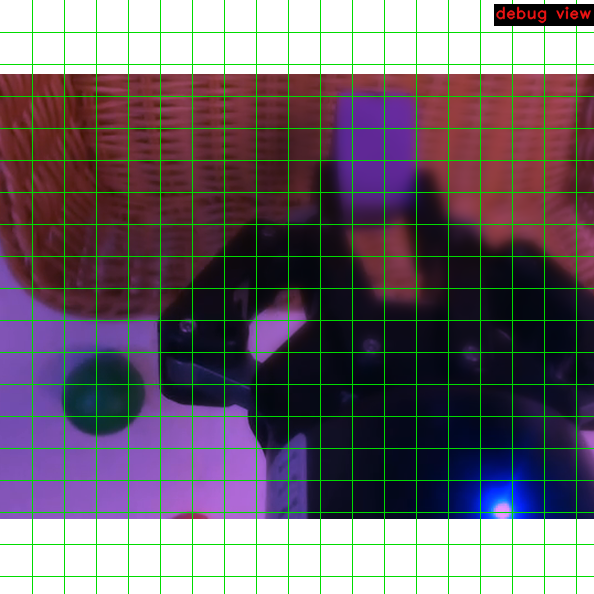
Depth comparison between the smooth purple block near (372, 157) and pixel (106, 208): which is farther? pixel (106, 208)
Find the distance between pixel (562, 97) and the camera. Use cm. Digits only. 32.5
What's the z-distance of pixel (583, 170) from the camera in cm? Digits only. 34.2
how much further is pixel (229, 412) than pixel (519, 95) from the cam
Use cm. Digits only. 9.4
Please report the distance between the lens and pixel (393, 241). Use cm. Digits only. 32.7
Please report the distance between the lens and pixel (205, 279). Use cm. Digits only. 16.9
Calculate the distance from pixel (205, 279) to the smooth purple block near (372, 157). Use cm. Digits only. 7.4
